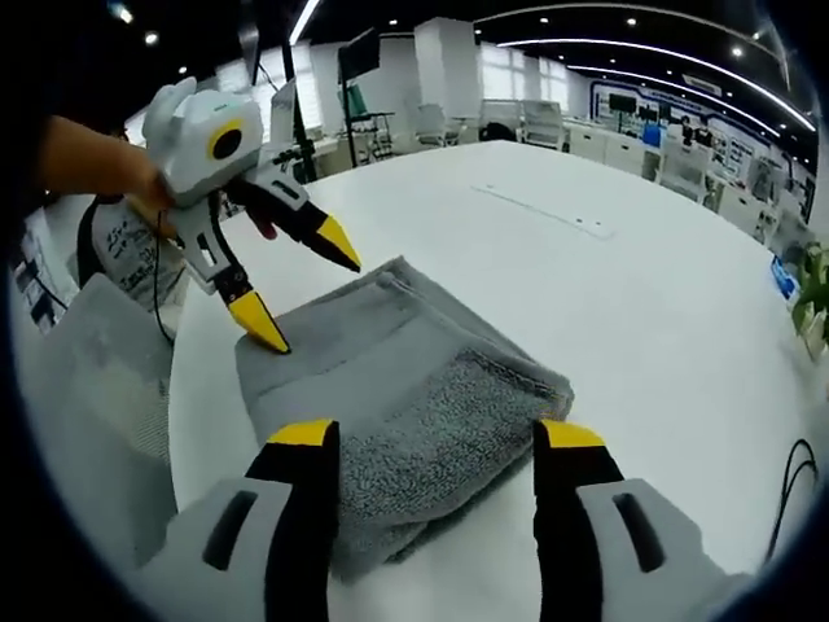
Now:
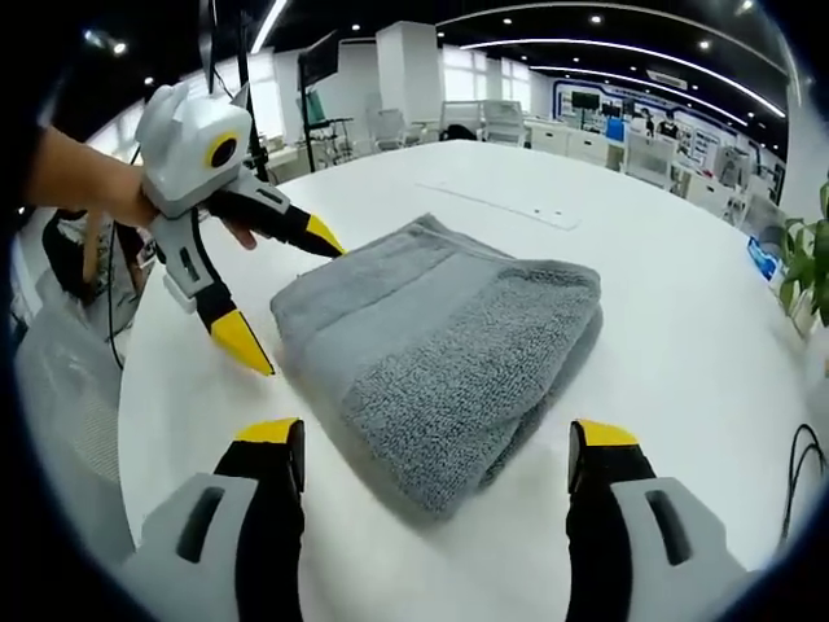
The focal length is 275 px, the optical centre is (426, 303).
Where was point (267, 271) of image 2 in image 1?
hidden
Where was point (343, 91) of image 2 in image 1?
[385, 85]
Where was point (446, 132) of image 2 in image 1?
[485, 130]
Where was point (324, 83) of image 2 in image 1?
[366, 77]
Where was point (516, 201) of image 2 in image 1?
[557, 209]
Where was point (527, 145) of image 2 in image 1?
[566, 148]
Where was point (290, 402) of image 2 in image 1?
hidden
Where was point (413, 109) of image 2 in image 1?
[453, 105]
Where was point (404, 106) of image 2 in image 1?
[444, 102]
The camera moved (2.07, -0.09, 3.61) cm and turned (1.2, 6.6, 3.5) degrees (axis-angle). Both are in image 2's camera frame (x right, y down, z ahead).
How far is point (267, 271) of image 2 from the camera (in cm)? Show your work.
Same point in image 1: hidden, so can't triangulate
Depth by eye ≈ 29.9 cm
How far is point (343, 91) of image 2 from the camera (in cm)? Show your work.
Same point in image 1: (385, 85)
Lens distortion: too large to triangulate
Depth by eye ≈ 351.6 cm
